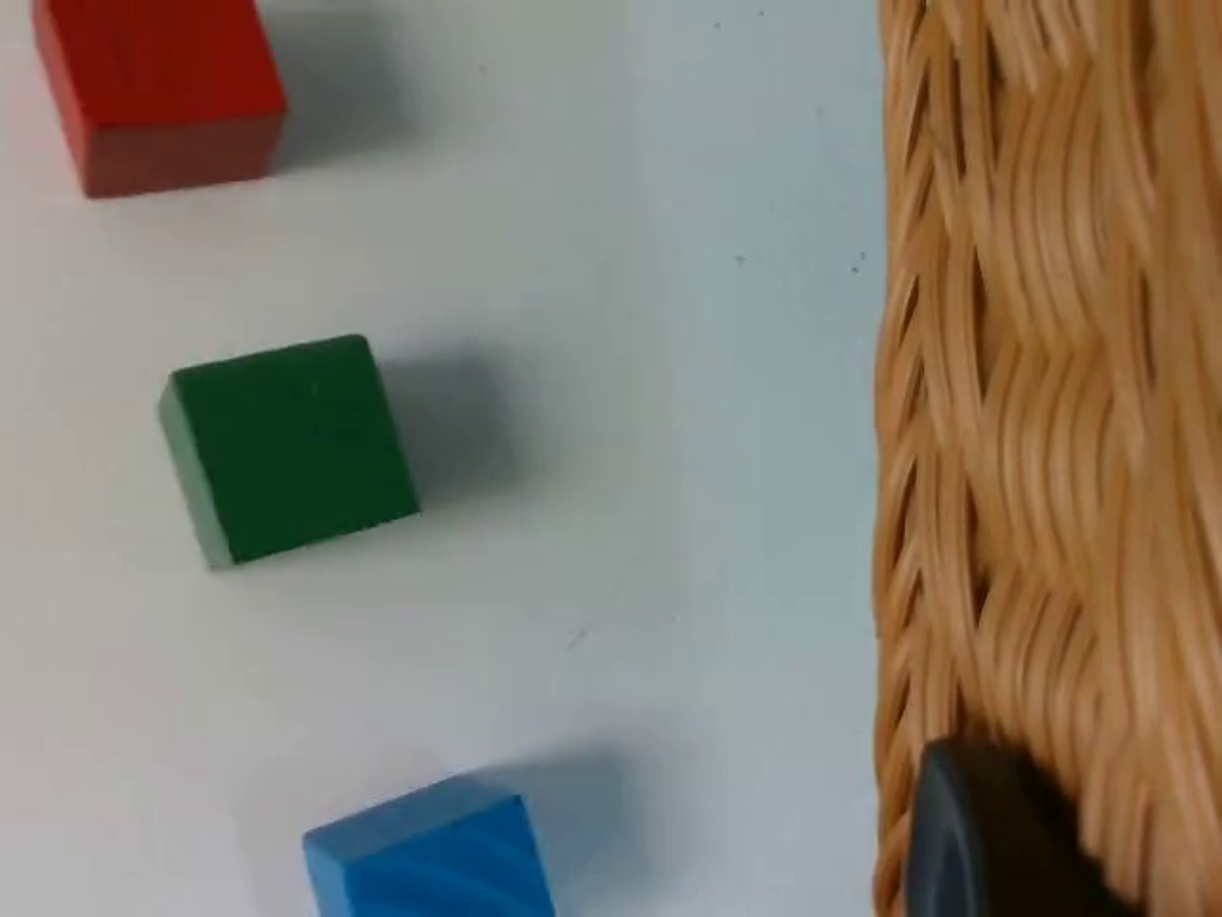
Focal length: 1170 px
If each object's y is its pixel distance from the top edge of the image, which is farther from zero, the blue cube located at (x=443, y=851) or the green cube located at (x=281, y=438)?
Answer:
the blue cube
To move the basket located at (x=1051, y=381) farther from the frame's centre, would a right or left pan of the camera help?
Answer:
left
